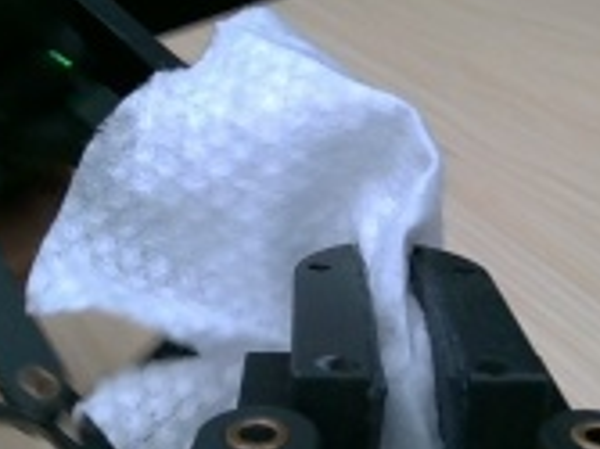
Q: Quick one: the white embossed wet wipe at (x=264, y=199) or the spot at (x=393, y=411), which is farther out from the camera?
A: Probably the white embossed wet wipe at (x=264, y=199).
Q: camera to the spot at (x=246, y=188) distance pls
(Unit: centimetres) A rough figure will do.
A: Somewhere near 11 cm.
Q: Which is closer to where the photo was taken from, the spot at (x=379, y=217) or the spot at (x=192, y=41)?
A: Closer: the spot at (x=379, y=217)
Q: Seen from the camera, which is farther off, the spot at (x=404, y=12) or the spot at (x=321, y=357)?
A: The spot at (x=404, y=12) sits farther back.
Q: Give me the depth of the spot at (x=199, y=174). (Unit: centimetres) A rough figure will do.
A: 11 cm.
